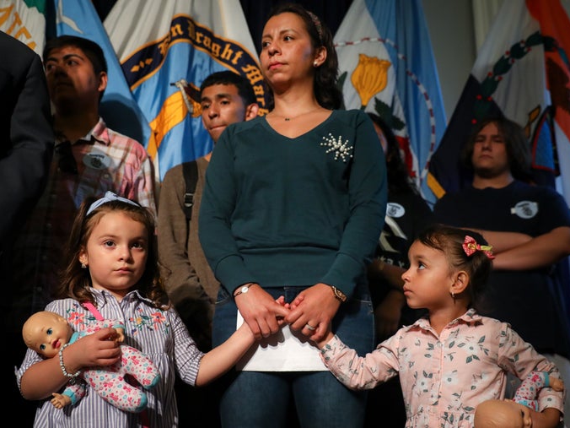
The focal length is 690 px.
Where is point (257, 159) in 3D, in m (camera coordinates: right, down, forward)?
(-0.09, -0.17, 2.20)

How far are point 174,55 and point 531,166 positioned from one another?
216cm

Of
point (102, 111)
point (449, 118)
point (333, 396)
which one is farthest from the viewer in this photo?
point (449, 118)

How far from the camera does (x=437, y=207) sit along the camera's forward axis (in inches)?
145

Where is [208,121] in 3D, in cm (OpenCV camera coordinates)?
(-37, -44, 334)

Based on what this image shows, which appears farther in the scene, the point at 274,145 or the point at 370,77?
the point at 370,77

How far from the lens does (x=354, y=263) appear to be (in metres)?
2.02

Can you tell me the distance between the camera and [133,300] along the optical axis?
2.19 meters

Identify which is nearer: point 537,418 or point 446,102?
point 537,418

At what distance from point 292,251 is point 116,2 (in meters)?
2.43

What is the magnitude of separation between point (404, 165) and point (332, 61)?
118cm

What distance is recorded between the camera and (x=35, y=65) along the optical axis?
7.62 feet

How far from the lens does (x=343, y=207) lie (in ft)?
7.17

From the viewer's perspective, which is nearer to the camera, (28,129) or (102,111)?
(28,129)

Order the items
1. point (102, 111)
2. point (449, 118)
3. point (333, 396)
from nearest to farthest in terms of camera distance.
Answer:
point (333, 396)
point (102, 111)
point (449, 118)

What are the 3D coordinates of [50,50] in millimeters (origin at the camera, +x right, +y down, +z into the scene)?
(-1125, -783, 3331)

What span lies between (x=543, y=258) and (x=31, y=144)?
233 cm

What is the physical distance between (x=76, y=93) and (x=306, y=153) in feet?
5.17

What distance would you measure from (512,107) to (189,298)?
256cm

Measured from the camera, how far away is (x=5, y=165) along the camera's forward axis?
211 centimetres

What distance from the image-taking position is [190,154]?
3.78 meters

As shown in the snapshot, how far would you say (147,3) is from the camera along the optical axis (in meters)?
3.89

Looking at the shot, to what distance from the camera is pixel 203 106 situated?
3393 mm
